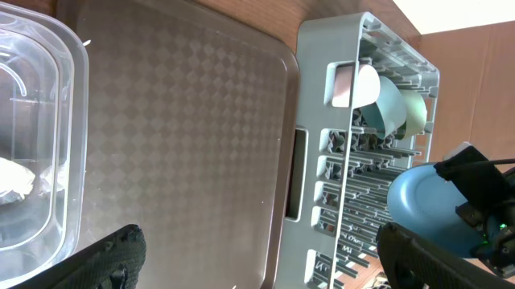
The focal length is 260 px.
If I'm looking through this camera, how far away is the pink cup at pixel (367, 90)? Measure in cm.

37.5 cm

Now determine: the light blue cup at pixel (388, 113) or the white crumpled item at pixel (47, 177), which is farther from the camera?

the light blue cup

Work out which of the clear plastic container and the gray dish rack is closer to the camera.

the clear plastic container

